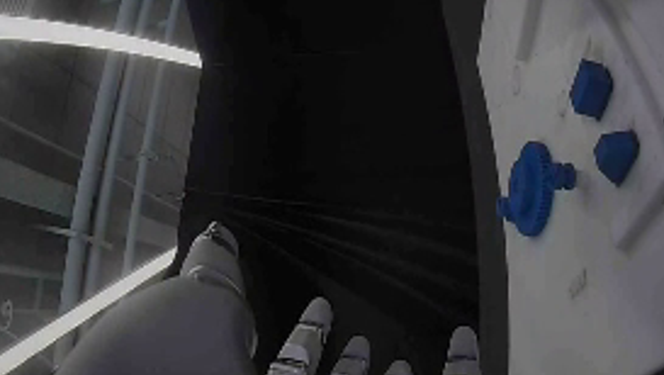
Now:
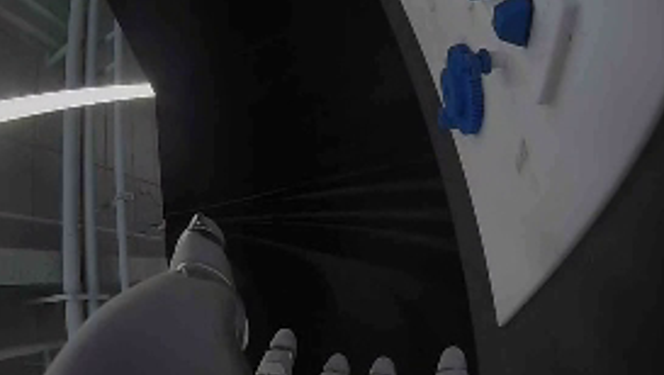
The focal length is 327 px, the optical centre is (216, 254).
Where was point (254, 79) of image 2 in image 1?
[303, 86]
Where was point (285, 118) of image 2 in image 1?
[326, 135]
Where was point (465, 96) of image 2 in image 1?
[534, 197]
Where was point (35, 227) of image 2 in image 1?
[56, 156]
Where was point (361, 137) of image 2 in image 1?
[396, 181]
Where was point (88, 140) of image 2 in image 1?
[126, 88]
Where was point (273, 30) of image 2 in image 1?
[333, 45]
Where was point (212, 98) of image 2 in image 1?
[258, 90]
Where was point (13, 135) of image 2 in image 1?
[54, 58]
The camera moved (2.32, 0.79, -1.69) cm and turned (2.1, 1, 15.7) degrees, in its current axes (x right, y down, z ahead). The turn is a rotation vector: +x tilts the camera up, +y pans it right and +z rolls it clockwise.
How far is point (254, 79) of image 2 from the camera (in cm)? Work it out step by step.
Same point in image 1: (303, 86)
Lens distortion: too large to triangulate
Depth by eye: about 145.5 cm
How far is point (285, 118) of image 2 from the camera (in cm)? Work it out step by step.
Same point in image 1: (326, 135)
Lens distortion: too large to triangulate
Depth by eye: about 135.1 cm
